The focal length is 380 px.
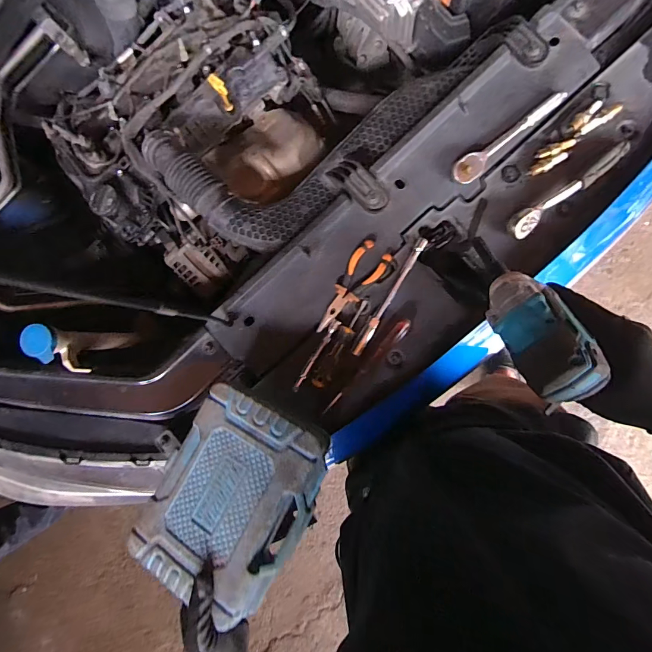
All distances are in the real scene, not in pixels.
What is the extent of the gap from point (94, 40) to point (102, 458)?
88.8 cm

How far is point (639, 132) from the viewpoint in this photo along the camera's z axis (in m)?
0.539

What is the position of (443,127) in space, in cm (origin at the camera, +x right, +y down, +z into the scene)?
(17.4, -29.5, 55.8)

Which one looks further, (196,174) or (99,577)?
(99,577)

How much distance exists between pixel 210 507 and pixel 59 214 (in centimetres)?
79.3

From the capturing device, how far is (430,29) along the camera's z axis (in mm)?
671

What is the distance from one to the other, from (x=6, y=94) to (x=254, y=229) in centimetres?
63.3

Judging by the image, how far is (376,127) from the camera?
1.991 feet

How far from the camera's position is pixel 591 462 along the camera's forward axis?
1.298 ft

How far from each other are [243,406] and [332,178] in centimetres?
38.5

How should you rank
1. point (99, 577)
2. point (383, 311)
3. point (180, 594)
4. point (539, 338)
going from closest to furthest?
1. point (539, 338)
2. point (180, 594)
3. point (383, 311)
4. point (99, 577)

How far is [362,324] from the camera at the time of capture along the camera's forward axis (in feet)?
1.887

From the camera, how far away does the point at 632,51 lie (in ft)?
1.796

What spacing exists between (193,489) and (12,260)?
0.654 meters

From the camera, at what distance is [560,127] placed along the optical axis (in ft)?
1.843

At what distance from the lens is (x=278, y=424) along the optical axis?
0.464 metres

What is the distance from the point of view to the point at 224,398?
0.493m

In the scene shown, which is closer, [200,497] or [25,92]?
[200,497]

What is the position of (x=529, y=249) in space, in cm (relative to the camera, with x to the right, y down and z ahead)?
(31.3, -11.7, 57.8)

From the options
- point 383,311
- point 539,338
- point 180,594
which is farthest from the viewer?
point 383,311

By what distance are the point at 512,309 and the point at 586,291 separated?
45.59 inches

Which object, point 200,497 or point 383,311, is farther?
point 383,311

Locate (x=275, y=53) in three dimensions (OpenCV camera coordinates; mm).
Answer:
(-96, -519, 716)
